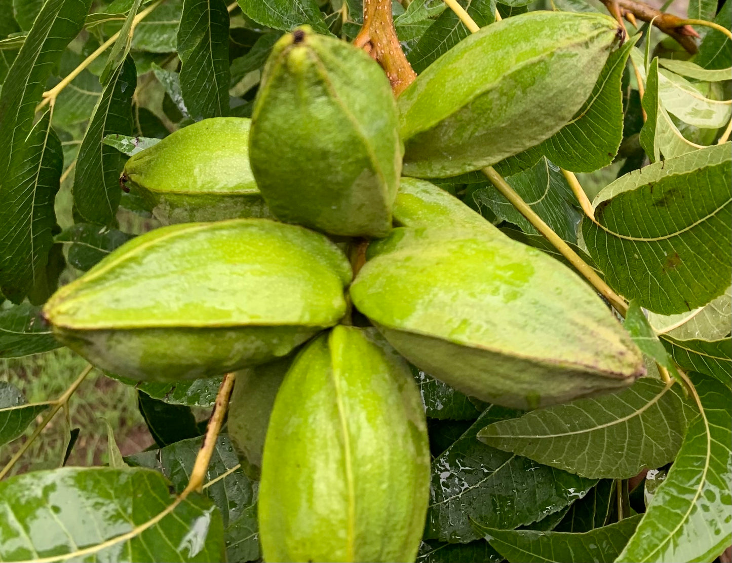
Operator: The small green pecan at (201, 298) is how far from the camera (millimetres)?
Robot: Approximately 145 millimetres.
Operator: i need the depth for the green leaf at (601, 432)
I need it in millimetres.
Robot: The camera is 211 millimetres from the green leaf at (601, 432).
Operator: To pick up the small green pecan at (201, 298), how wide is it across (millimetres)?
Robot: Maybe 23 millimetres.
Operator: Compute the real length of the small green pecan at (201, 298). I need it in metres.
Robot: My estimate is 0.045 metres.
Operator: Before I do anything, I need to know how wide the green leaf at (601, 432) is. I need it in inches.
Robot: I'd estimate 0.7 inches.
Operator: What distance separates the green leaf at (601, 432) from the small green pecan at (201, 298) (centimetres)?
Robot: Straight line: 10.4 centimetres.
